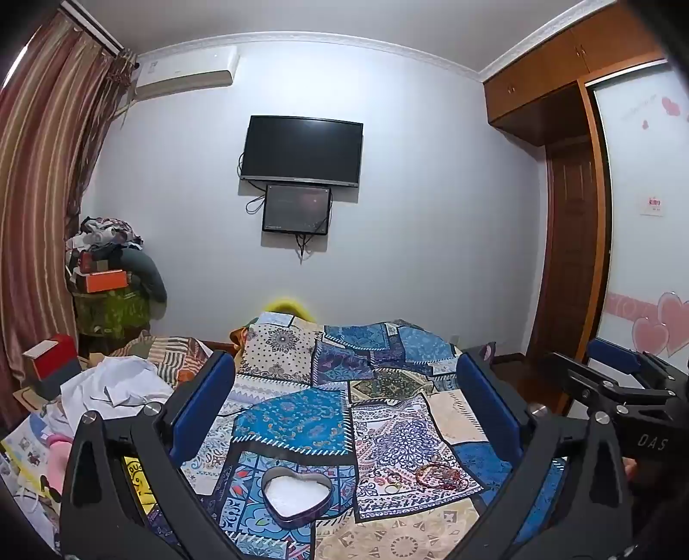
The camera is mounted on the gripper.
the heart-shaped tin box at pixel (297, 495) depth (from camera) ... 0.3 m.
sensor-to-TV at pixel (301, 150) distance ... 1.5 m.
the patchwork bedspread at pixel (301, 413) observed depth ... 0.5 m.
